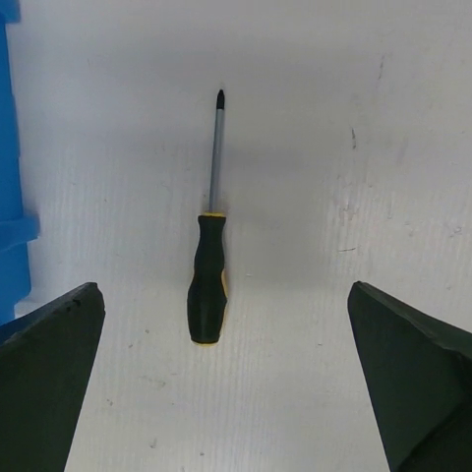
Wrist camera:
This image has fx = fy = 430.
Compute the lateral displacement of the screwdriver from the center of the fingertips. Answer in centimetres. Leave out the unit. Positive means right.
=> -1.3
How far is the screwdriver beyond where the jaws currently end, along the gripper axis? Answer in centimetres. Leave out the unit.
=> 6.2
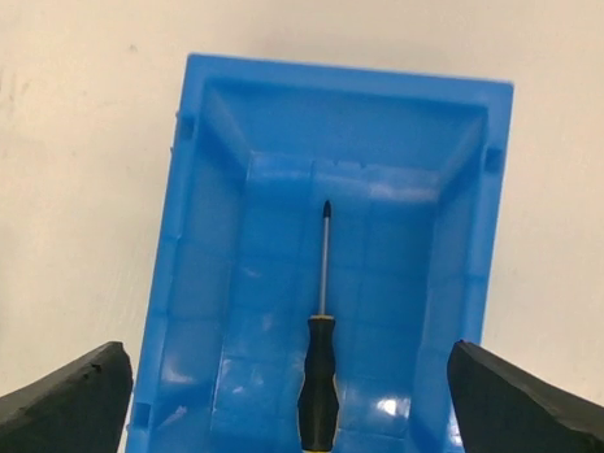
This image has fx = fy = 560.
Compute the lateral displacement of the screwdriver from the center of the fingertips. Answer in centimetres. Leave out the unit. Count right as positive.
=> +1.6
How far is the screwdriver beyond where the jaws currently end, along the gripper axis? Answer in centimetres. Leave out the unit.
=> 7.7
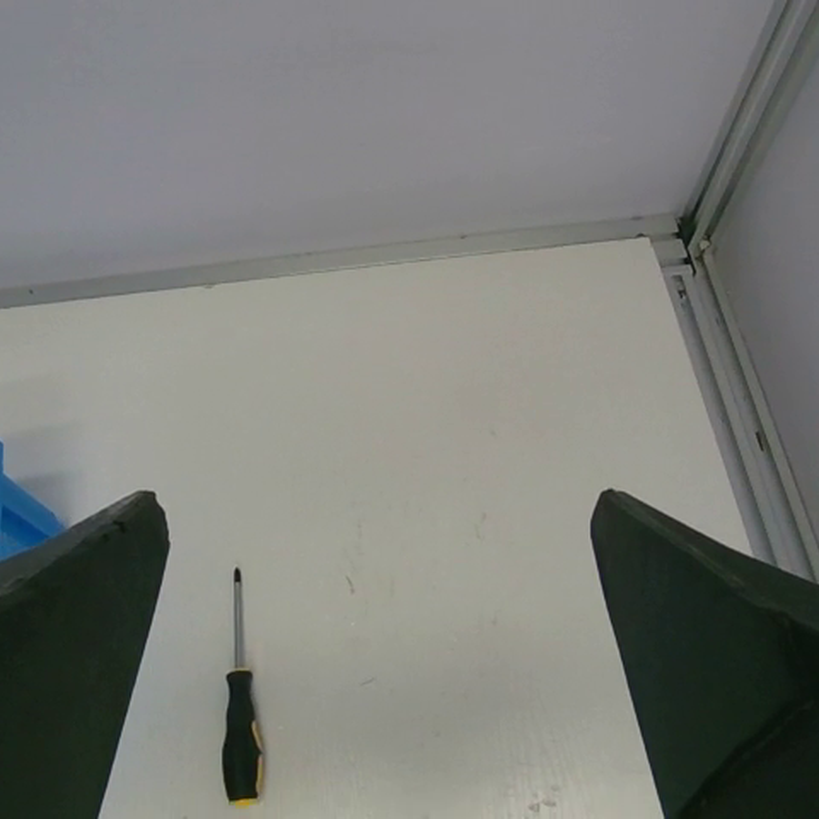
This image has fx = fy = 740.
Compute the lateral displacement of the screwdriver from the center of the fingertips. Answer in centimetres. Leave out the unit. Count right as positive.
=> -9.1
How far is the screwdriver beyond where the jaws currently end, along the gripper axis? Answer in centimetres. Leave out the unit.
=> 5.1
